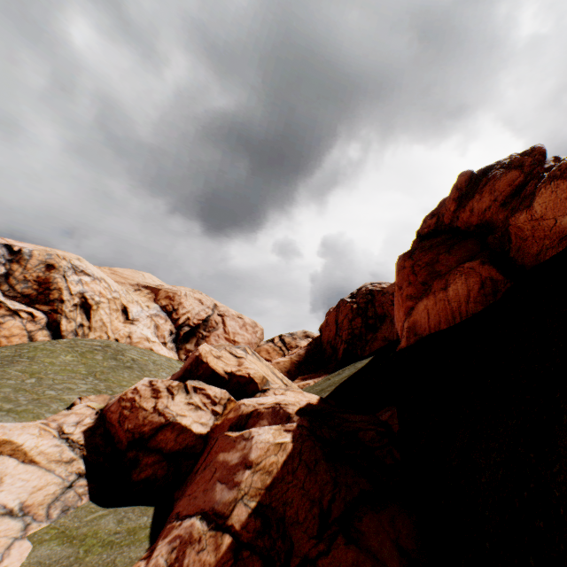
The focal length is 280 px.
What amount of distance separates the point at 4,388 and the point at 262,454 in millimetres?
20203

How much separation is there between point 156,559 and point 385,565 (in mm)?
5485

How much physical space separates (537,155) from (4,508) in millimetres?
26011

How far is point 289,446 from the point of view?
891 cm

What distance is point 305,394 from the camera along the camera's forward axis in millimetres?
17734

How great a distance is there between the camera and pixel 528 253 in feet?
40.9

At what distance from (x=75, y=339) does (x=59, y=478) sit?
28.5 metres

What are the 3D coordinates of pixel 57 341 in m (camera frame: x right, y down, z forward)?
(-25.34, 6.50, 31.73)

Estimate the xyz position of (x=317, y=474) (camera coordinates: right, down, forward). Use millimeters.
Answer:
(987, 5524, 8203)

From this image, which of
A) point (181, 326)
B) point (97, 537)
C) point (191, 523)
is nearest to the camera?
point (191, 523)

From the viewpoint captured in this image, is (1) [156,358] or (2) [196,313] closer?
(1) [156,358]

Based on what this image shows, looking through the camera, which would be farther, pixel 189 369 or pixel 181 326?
pixel 181 326

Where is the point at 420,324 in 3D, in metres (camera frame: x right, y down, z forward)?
(7.82, 2.35, 16.19)

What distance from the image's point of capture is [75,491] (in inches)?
438

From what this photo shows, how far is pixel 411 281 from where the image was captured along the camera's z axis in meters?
17.5

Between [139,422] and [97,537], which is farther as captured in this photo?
[139,422]

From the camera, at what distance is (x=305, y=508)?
742 cm

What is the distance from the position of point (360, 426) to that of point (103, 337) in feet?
137

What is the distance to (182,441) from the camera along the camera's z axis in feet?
40.9

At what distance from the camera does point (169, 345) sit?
2133 inches

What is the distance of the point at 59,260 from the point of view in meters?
37.3

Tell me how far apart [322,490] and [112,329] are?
4433 centimetres

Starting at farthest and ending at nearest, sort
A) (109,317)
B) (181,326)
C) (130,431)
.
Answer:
(181,326)
(109,317)
(130,431)
